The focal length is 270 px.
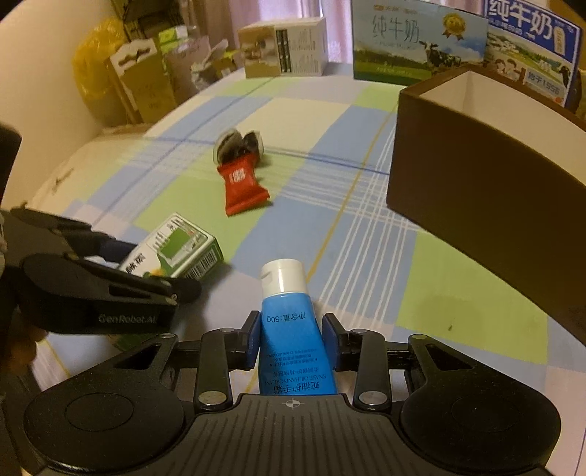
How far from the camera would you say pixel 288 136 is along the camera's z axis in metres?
0.36

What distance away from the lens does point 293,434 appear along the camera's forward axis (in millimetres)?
47

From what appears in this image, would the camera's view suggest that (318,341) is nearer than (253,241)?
Yes

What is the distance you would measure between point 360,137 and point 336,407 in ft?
1.16

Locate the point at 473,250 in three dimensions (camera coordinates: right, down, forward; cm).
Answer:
(15.9, -0.2, 20.4)

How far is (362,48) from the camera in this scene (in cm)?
42.6

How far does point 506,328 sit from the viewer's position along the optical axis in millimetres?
166

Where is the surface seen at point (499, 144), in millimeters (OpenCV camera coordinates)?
(135, -72, 132)

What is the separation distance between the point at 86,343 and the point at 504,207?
0.37m

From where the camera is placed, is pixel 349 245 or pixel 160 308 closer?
pixel 160 308

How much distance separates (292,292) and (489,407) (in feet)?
0.35

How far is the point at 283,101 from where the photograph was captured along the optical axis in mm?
439

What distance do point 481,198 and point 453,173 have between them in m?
0.03

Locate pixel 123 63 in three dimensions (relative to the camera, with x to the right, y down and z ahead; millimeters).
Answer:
(-889, -996, 967)

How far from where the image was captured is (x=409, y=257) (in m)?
0.22

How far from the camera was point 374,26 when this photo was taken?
0.38m

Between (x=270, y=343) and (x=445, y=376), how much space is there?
0.278ft

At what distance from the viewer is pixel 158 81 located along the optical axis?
36.75 inches

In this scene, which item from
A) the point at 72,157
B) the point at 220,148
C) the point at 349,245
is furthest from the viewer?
the point at 72,157

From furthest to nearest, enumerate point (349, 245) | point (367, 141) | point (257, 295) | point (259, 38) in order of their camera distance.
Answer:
1. point (259, 38)
2. point (367, 141)
3. point (349, 245)
4. point (257, 295)

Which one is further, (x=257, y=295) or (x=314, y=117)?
(x=314, y=117)

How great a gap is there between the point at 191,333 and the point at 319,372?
12.2 centimetres

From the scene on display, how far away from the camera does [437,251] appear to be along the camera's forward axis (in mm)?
220
